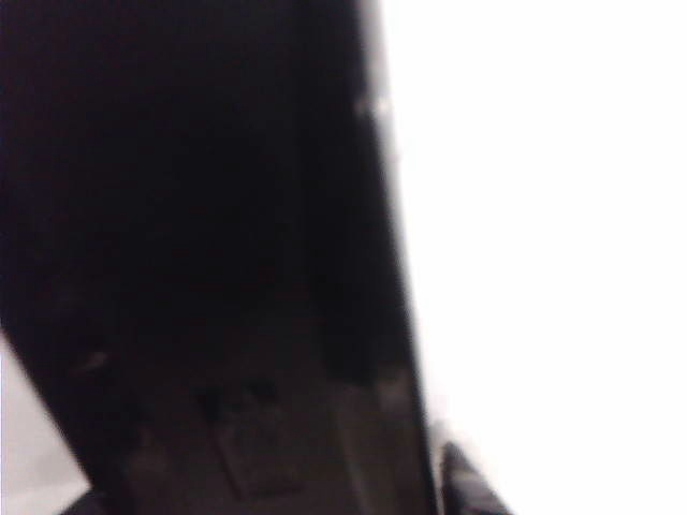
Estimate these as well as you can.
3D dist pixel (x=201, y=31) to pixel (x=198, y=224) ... 2.6 cm
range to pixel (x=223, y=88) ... 6.5 cm
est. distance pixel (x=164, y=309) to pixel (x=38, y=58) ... 3.7 cm
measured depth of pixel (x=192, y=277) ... 7.3 cm
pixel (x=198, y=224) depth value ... 7.1 cm
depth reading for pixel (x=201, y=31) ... 6.2 cm
